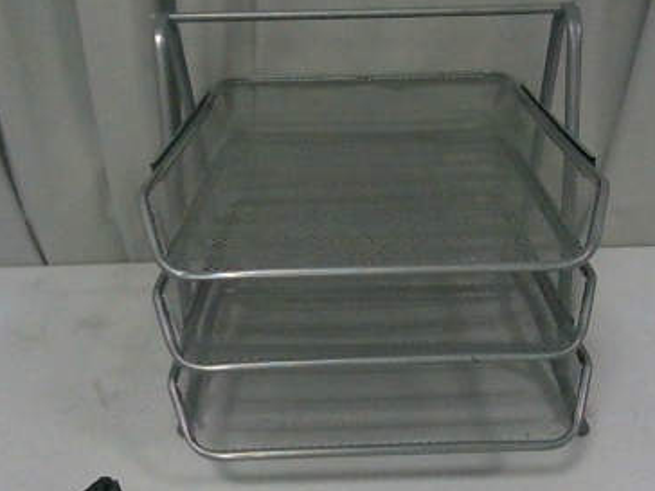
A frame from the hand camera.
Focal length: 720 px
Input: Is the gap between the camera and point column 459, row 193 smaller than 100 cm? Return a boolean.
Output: true
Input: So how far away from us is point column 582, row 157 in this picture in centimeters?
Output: 44.9
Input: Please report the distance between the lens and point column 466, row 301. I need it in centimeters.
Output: 66.8
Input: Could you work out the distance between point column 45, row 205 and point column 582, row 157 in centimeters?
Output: 51.3
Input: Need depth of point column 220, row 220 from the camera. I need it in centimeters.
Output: 61.8
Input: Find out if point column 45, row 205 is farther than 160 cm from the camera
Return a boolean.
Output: false
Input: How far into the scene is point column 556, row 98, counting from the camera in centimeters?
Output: 63.0
